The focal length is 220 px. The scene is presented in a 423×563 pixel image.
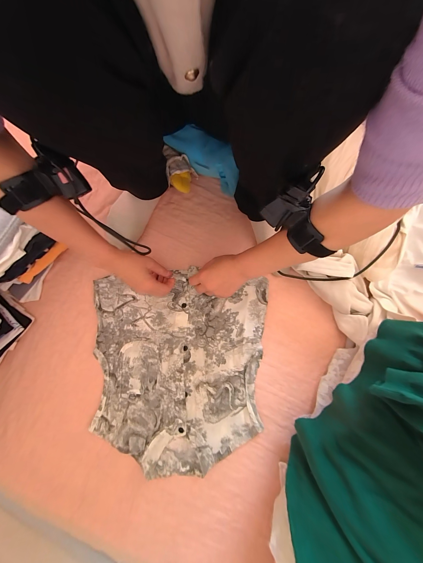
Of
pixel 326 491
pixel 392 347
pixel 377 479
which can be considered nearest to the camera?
pixel 377 479

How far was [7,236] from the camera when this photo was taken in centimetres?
35.9

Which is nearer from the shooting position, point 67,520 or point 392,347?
point 392,347

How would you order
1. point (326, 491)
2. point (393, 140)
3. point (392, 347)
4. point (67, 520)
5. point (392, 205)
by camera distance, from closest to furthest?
1. point (393, 140)
2. point (392, 205)
3. point (326, 491)
4. point (392, 347)
5. point (67, 520)

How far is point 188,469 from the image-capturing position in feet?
1.371

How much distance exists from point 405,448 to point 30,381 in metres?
0.637

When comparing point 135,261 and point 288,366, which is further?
point 288,366

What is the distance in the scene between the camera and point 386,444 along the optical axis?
0.913 ft

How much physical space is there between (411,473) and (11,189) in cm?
57.5

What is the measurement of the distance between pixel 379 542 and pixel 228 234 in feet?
1.660

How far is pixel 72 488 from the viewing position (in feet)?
1.346

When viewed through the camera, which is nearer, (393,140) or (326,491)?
(393,140)

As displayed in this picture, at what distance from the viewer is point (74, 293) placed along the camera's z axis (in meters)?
0.480

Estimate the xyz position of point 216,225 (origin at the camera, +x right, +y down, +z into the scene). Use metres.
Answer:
(0.012, -0.134, 0.519)

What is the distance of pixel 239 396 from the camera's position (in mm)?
438

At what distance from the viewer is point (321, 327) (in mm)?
477

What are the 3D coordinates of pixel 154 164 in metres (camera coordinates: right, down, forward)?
(-0.092, -0.187, 0.346)

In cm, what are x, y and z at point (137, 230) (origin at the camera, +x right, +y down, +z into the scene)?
(-16.8, -11.6, 48.7)

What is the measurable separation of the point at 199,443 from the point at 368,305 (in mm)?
438

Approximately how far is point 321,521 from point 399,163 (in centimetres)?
41.8

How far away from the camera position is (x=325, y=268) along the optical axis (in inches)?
16.44

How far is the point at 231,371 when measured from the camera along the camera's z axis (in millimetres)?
448

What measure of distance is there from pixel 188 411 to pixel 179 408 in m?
0.020
